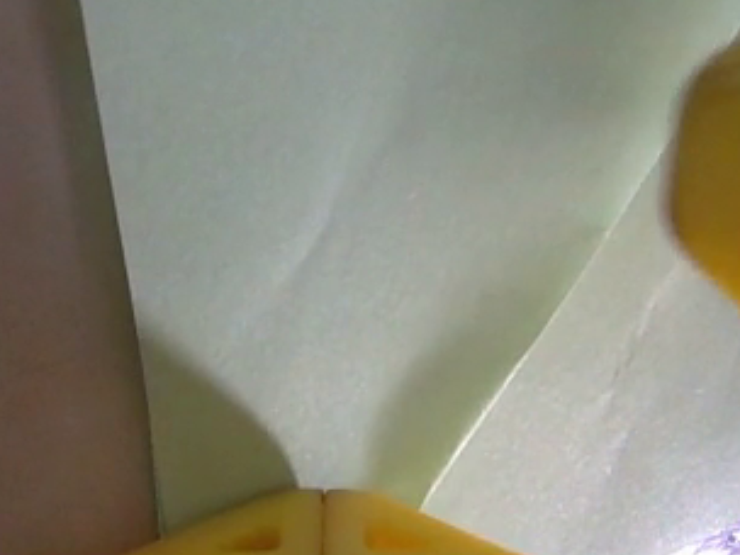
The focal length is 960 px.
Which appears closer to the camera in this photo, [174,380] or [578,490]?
[174,380]

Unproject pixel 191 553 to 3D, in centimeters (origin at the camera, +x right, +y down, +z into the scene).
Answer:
(-1.4, 2.2, 7.8)

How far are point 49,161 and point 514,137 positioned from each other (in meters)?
0.045

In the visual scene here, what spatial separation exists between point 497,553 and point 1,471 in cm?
4.0

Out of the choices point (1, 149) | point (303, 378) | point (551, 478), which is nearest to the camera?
point (1, 149)

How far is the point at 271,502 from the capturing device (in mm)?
88

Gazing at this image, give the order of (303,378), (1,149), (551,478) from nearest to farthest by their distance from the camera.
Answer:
(1,149)
(303,378)
(551,478)

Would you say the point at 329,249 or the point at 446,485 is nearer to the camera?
the point at 329,249

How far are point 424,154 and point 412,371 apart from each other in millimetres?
22

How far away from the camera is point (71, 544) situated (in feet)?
0.266

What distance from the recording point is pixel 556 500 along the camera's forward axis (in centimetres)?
11.9

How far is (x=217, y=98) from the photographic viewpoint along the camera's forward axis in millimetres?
74

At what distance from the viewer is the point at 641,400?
0.122 meters

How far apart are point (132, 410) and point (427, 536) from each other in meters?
0.027

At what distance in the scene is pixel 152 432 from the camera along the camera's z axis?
8.2 centimetres

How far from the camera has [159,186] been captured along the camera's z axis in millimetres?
73

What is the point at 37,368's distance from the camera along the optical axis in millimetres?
73

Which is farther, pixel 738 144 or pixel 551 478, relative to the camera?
pixel 551 478

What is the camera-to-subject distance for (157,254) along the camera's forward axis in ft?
0.248

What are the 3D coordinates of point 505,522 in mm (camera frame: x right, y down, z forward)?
(15, 28, 114)

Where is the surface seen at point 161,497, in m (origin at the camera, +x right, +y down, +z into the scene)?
(-0.018, 0.019, 0.085)

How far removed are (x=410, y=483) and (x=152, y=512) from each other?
1.13 inches
